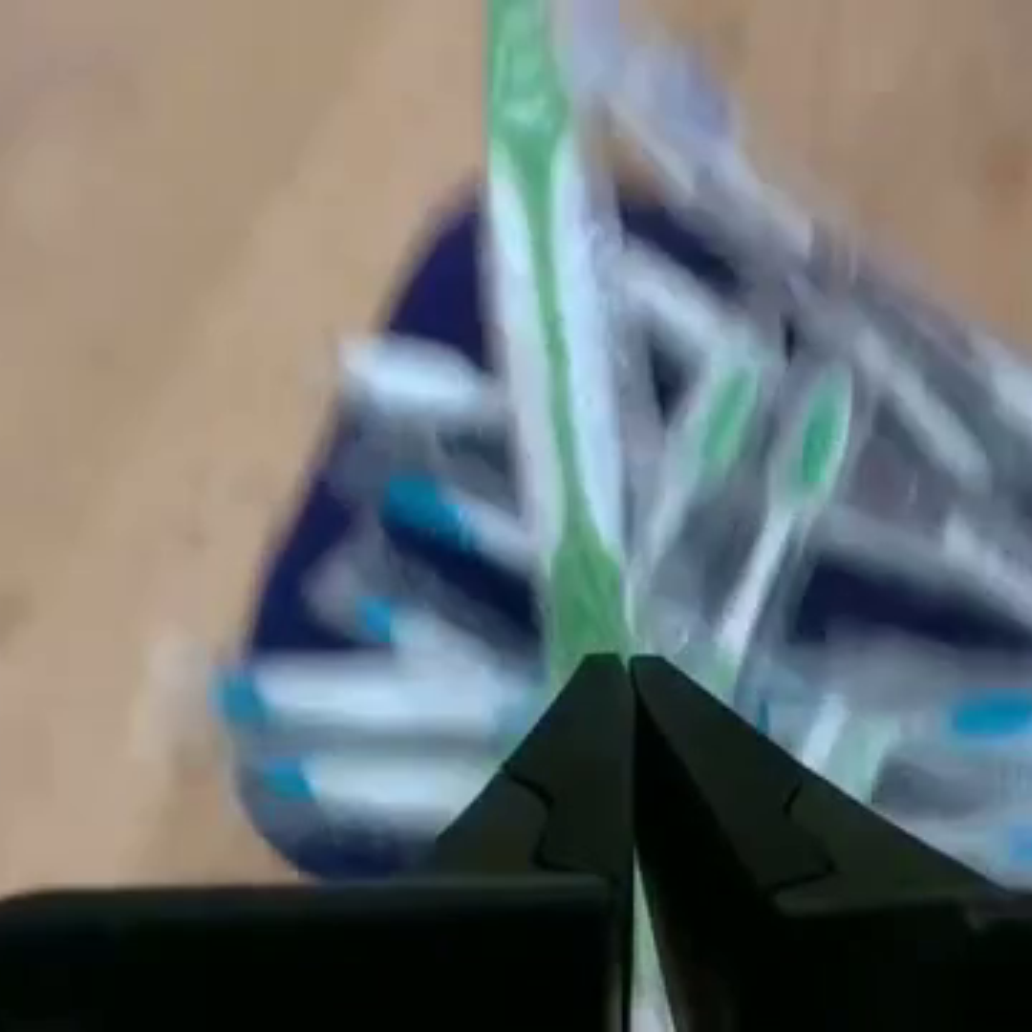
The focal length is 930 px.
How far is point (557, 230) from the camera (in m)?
0.242
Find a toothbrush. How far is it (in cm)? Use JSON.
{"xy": [333, 692], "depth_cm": 20.2}
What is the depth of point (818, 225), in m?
0.257
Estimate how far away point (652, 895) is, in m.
0.091
